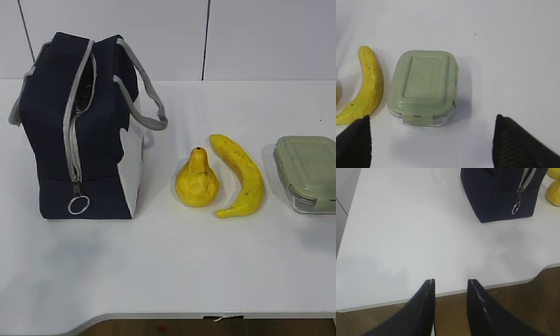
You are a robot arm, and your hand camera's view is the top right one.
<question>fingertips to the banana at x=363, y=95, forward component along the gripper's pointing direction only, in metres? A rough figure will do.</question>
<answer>Approximately 0.29 m.</answer>
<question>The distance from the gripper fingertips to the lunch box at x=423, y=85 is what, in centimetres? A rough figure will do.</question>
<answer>Approximately 29 cm.</answer>
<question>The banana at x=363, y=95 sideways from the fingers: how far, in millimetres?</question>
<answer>106 mm left.</answer>
